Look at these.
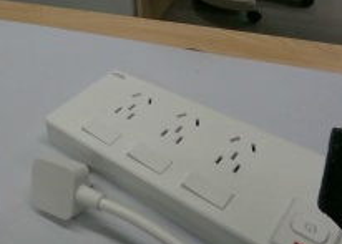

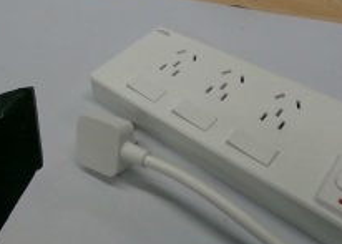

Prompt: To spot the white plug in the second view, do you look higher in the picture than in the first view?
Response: Yes

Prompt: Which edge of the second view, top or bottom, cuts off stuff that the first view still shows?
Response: Top

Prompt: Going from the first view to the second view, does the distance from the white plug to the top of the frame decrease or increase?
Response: Decrease

